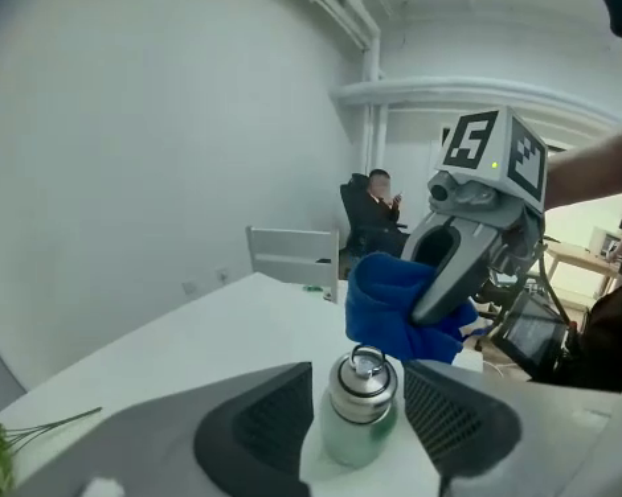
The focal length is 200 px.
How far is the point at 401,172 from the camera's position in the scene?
2297 mm

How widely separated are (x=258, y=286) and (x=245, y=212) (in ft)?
3.770

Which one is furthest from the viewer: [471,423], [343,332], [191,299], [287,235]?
[191,299]

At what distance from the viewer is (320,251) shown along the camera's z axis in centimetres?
73.7

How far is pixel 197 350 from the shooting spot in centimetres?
31.7

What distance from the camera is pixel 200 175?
124.8 cm

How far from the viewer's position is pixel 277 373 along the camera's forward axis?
78 mm

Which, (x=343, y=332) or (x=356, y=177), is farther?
(x=356, y=177)

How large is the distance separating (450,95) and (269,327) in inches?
96.03

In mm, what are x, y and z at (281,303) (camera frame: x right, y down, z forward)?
(-69, 123, 447)

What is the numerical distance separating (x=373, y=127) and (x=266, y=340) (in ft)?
8.665

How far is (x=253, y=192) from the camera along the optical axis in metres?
1.565

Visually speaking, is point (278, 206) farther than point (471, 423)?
Yes

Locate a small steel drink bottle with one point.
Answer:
(359,410)

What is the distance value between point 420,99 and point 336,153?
1130mm

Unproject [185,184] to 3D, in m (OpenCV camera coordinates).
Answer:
(-0.793, -0.401, 1.190)

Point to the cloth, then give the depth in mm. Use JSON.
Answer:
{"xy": [395, 308], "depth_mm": 147}

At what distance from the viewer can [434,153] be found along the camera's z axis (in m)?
1.997

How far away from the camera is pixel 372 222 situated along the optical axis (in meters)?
1.697
